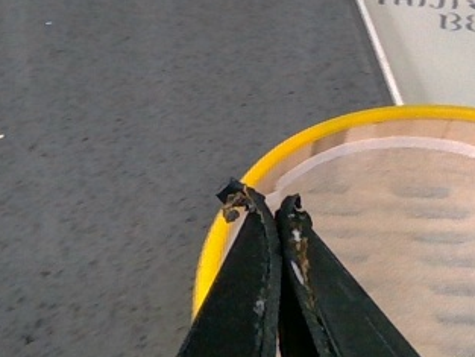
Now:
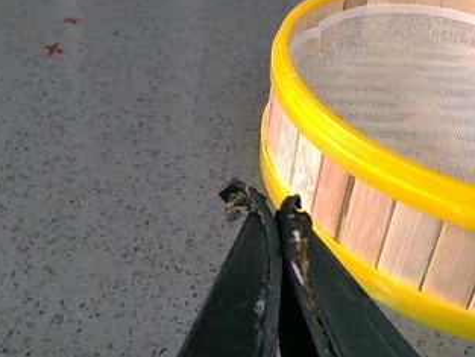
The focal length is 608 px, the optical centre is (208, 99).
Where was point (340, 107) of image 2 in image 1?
hidden
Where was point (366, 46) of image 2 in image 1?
[341, 201]
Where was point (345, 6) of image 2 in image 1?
[315, 151]
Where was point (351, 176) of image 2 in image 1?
out of view
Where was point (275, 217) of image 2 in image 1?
on the gripper
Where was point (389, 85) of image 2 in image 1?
[369, 274]
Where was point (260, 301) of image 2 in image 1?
on the gripper
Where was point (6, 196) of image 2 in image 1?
out of view
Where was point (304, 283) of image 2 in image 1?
on the gripper
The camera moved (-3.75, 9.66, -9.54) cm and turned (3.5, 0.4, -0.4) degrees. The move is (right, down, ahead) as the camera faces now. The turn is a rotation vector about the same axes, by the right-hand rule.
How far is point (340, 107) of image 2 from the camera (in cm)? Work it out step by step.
Same point in image 1: hidden, so can't triangulate
Estimated depth ≈ 31.7 cm
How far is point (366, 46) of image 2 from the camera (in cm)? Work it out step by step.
Same point in image 1: (341, 201)
Lens distortion: small
Without the rotation = (341, 201) rotated by (-3.5, -0.4, 0.4) degrees = (337, 240)
Shift in y = 240 - 46 = 194 px
Pixels from centre = 240 - 99 = 141 px
Depth = (focal length * move down - pixels from centre * move ahead) / shift = (608 * 9.66 - 141 * (-9.54)) / 194 = (5873.28 - (-1345.14)) / 194 = 7218.42 / 194 = 37.2 cm
